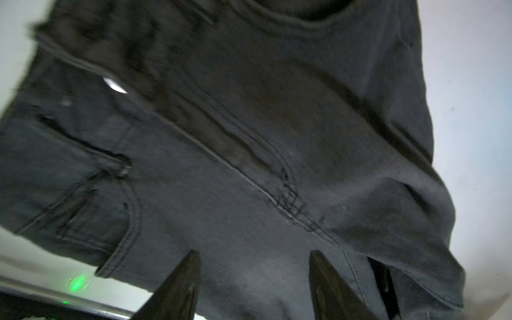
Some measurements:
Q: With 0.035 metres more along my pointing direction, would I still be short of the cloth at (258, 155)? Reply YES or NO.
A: YES
